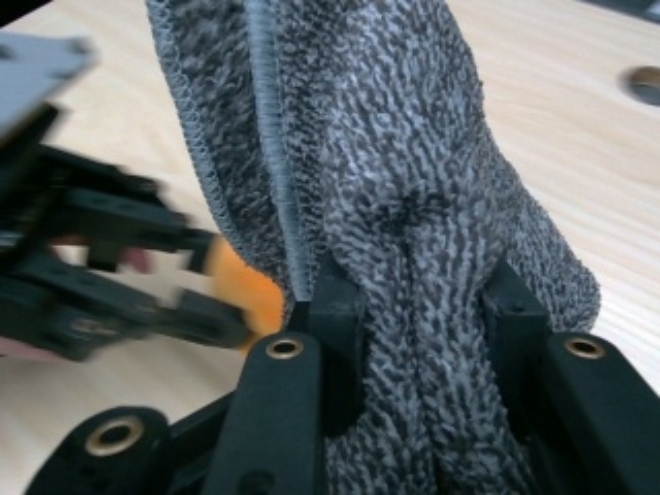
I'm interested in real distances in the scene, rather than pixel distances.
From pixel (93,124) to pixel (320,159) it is 35.1 cm.
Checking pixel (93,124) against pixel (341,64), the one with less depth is pixel (341,64).
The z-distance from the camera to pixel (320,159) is 8.6 cm.
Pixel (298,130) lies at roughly 8.9 cm from the camera.
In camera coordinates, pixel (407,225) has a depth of 8.0 cm.
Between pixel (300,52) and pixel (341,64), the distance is 0.8 cm.
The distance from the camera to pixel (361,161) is 7.9 cm.
